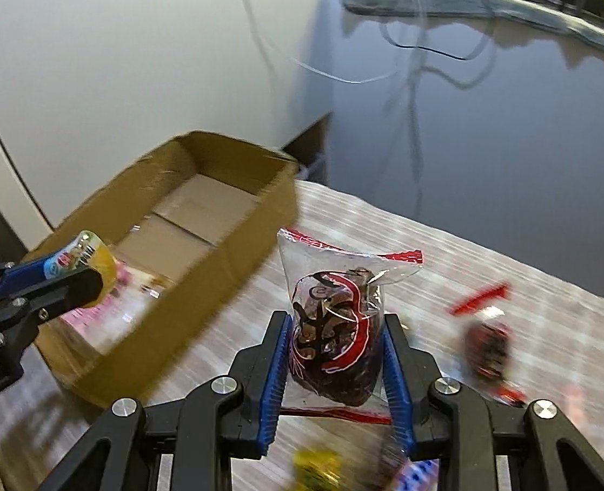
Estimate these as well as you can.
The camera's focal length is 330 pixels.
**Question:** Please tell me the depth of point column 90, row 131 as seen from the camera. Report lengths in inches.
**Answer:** 12.9 in.

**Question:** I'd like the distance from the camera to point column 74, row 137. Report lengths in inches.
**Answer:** 12.3 in.

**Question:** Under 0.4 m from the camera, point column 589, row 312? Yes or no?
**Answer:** Yes.

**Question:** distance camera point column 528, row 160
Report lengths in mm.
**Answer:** 539 mm.

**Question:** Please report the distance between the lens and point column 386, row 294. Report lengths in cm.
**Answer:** 26.3 cm.

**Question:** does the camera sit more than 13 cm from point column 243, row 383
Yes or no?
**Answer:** No.

